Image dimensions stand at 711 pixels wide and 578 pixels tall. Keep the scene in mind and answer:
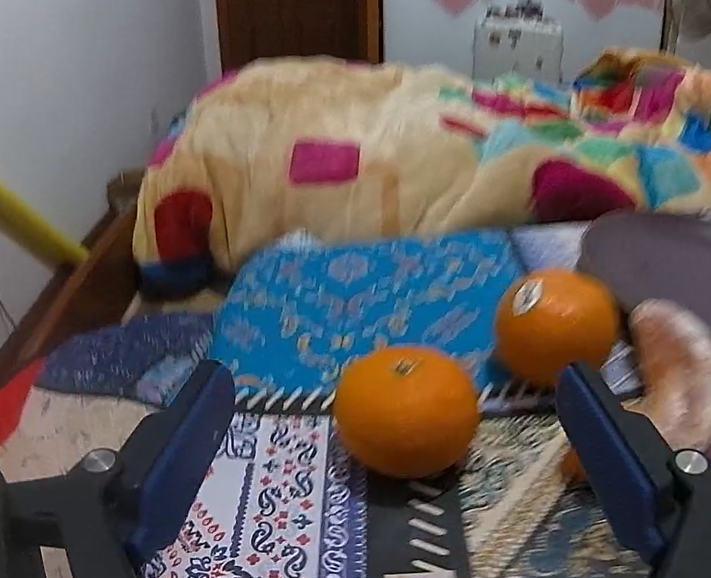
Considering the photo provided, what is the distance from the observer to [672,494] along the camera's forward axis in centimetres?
6.0

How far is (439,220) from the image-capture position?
524 millimetres

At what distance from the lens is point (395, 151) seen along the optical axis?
0.59 metres

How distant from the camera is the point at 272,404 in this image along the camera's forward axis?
236 millimetres

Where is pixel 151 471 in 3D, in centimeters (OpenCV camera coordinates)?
(-3.6, 3.3, 7.1)

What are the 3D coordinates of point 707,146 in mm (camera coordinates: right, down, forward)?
(606, -234, 603)

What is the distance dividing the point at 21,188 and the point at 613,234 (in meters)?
1.37

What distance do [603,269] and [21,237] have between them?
1355 millimetres

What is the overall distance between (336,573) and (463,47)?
213.7 centimetres

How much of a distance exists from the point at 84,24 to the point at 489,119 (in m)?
1.41

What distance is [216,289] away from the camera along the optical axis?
646 mm

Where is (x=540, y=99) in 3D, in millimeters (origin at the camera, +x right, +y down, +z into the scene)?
(430, -439, 956)

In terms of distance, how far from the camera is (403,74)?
0.96 metres

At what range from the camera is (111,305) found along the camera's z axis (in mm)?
560

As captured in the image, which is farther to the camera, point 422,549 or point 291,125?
point 291,125

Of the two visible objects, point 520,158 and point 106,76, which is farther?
point 106,76

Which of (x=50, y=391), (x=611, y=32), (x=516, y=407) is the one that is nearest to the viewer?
(x=516, y=407)

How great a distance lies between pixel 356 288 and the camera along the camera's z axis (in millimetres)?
318

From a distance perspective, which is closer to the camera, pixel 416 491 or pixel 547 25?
pixel 416 491

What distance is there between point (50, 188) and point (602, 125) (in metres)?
1.46

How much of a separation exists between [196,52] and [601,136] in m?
2.40

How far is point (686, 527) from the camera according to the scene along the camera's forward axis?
5.0 centimetres

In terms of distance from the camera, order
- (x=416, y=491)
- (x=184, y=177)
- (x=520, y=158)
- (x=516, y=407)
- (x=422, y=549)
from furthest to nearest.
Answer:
(x=184, y=177) → (x=520, y=158) → (x=516, y=407) → (x=416, y=491) → (x=422, y=549)
